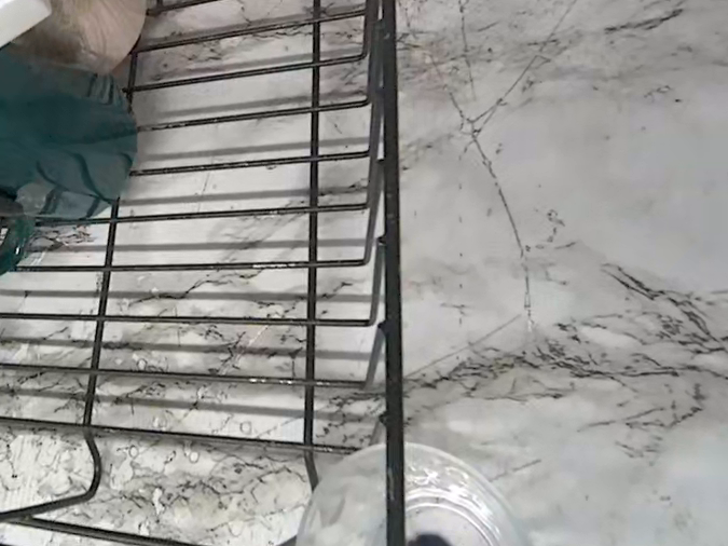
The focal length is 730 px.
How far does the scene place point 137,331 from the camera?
37.9 cm

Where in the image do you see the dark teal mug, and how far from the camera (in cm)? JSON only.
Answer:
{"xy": [39, 152], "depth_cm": 29.9}

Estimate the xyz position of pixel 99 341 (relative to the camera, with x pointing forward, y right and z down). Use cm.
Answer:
(35.9, -13.6, 3.4)

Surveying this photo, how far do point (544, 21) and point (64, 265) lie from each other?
10.74 inches

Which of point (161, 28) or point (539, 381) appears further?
point (161, 28)

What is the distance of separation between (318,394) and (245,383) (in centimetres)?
3.6

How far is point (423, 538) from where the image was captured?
0.343ft

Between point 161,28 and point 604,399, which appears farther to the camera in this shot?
point 161,28

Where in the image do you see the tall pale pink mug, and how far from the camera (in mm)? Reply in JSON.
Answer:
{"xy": [92, 7], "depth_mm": 349}

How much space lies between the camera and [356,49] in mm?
402

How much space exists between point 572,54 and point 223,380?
8.65 inches

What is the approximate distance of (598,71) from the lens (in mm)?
373

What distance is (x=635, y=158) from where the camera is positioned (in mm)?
359

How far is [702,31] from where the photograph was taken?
36.9 centimetres

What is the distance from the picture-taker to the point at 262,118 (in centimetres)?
39.6

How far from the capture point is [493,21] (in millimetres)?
391

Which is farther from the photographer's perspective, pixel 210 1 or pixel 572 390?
pixel 210 1

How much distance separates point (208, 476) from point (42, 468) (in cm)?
9.6

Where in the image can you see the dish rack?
(386, 131)

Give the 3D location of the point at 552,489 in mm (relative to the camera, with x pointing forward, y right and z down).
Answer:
(327, 66, 76)
